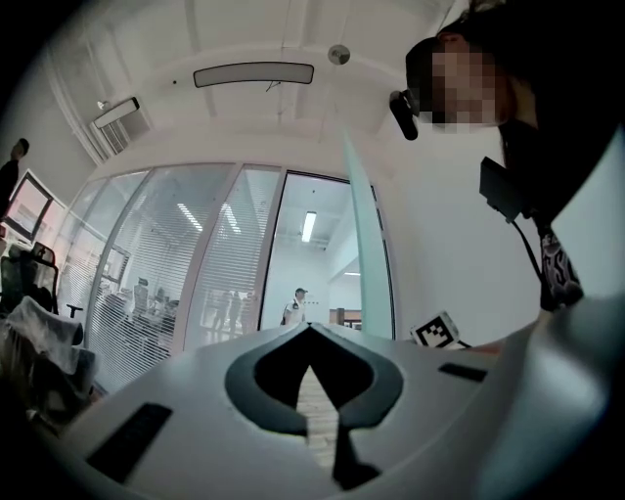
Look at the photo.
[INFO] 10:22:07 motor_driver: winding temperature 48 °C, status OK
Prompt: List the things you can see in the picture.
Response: There are people, glass panels with blinds, an open door, ceiling lights, a monitor, a chair, a black-and-white square marker and a gripper.

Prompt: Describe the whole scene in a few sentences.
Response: A wide fisheye view shows a white-walled office with a glass partition, blinds and an open door leading to another lit room. A person in dark clothing with a blurred face leans in at the upper right, while someone wearing a cap stands beyond the doorway and another person is at the far left. A grey gripper with dark curved jaws fills the bottom of the view.

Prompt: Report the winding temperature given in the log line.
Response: The winding temperature is 48 °C.

Prompt: What is the distance between the camera and point [320, 185]?
Response: 1.32 m

Prompt: Quick one: the person at [294, 306] or point [194, 136], which is farther out from the camera?
Response: Point [194, 136]

Prompt: Ranking point [361, 149] and point [325, 170] by distance from the camera, which comes out farther?
Response: Point [361, 149]

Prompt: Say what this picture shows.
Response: It shows a fisheye view over a gripper in an office with glass partitions, an open doorway and a few people.

Prompt: Distance from the person at [294, 306] to point [194, 136]?
Response: 2.50 m

